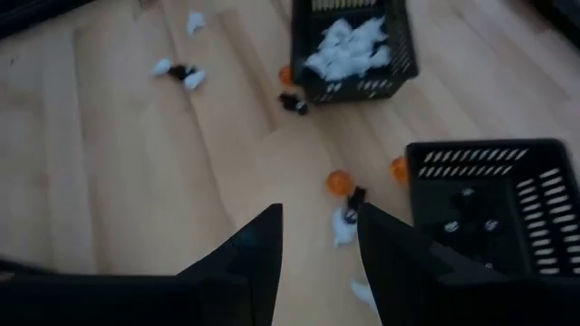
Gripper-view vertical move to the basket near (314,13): up
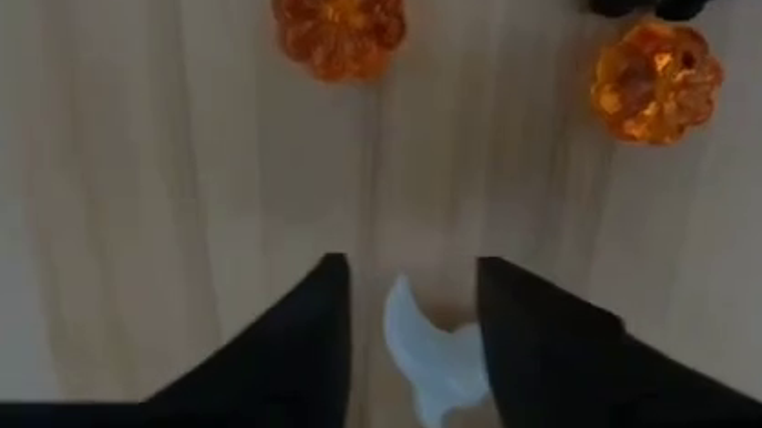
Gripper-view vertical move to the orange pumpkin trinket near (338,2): up
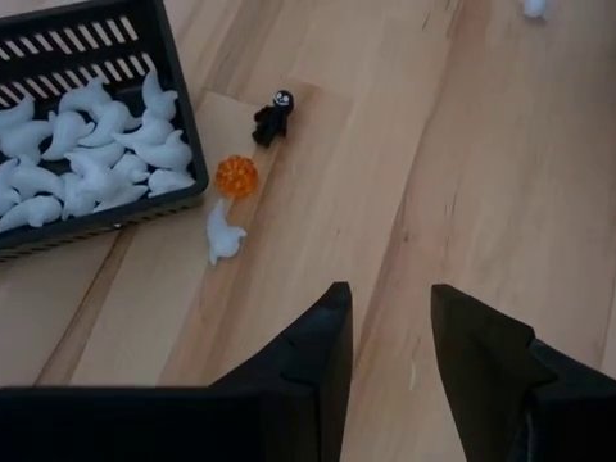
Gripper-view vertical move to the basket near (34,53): up
